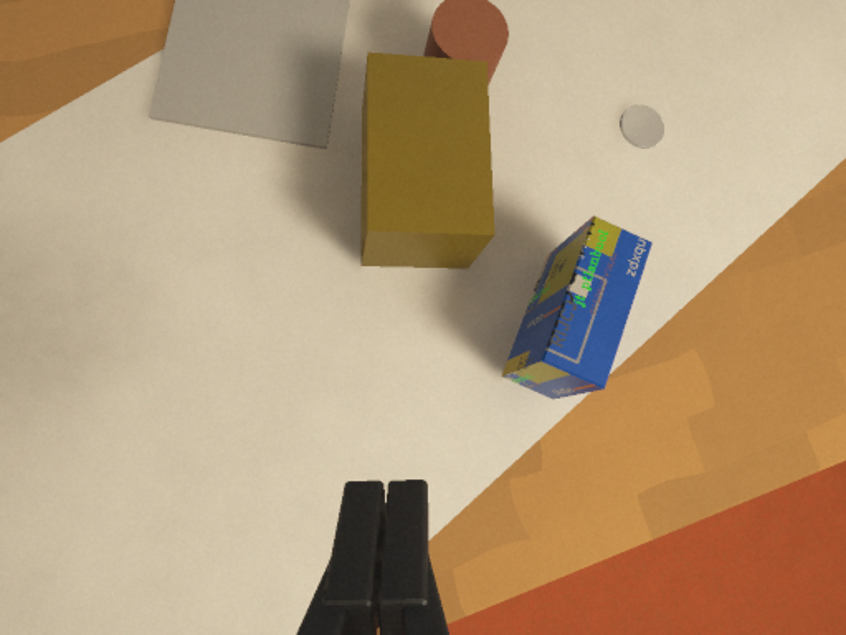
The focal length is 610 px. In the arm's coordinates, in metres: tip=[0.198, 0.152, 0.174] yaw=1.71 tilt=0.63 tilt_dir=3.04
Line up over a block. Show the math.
Block: pixel (425, 162)
Where the gripper would land if it went straight down: (358, 474)
Error right in the image ≈ 0.024 m
Error up in the image ≈ 0.120 m
Image right, in the arm's axes = (cos(yaw), sin(yaw)) = (cos(1.71), sin(1.71)) = (-0.139, 0.990)
Image up, in the arm's axes = (-sin(yaw), cos(yaw)) = (-0.990, -0.139)
Move = error right × image right + error up × image up = 0.024 × (-0.139, 0.990) + 0.120 × (-0.990, -0.139) = (-0.122, 0.007) m
Target = tip + move = (0.198, 0.152) + (-0.122, 0.007) = (0.076, 0.159) m
Distance to move = √((-0.122)² + 0.007²) = 0.122 m
Lined up before the move (within 0.02 m)? 0.122 ≥ 0.02, so no
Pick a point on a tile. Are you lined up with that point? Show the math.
Tile: pixel (253, 68)
Where the gripper would land if it went straight down: (358, 474)
Error right in the image ≈ -0.049 m
Error up in the image ≈ 0.185 m
Image right, in the arm's axes = (cos(yaw), sin(yaw)) = (cos(1.71), sin(1.71)) = (-0.139, 0.990)
Image up, in the arm's axes = (-sin(yaw), cos(yaw)) = (-0.990, -0.139)
Move = error right × image right + error up × image up = -0.049 × (-0.139, 0.990) + 0.185 × (-0.990, -0.139) = (-0.176, -0.074) m
Target = tip + move = (0.198, 0.152) + (-0.176, -0.074) = (0.022, 0.078) m
Distance to move = √((-0.176)² + (-0.074)²) = 0.191 m
Lined up (within 0.02 m)? 0.191 ≥ 0.02, so no
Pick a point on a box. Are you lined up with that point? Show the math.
Box: pixel (579, 311)
Where the gripper would land if it went straight down: (358, 474)
Error right in the image ≈ 0.080 m
Error up in the image ≈ 0.058 m
Image right, in the arm's axes = (cos(yaw), sin(yaw)) = (cos(1.71), sin(1.71)) = (-0.139, 0.990)
Image up, in the arm's axes = (-sin(yaw), cos(yaw)) = (-0.990, -0.139)
Move = error right × image right + error up × image up = 0.080 × (-0.139, 0.990) + 0.058 × (-0.990, -0.139) = (-0.069, 0.071) m
Target = tip + move = (0.198, 0.152) + (-0.069, 0.071) = (0.129, 0.223) m
Distance to move = √((-0.069)² + 0.071²) = 0.099 m
Lined up (within 0.02 m)? 0.099 ≥ 0.02, so no
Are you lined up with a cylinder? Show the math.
Cylinder: pixel (468, 32)
Where the gripper would land if it went straight down: (358, 474)
Error right in the image ≈ 0.045 m
Error up in the image ≈ 0.182 m
Image right, in the arm's axes = (cos(yaw), sin(yaw)) = (cos(1.71), sin(1.71)) = (-0.139, 0.990)
Image up, in the arm's axes = (-sin(yaw), cos(yaw)) = (-0.990, -0.139)
Move = error right × image right + error up × image up = 0.045 × (-0.139, 0.990) + 0.182 × (-0.990, -0.139) = (-0.186, 0.019) m
Target = tip + move = (0.198, 0.152) + (-0.186, 0.019) = (0.012, 0.171) m
Distance to move = √((-0.186)² + 0.019²) = 0.187 m
Lined up (within 0.02 m)? 0.187 ≥ 0.02, so no
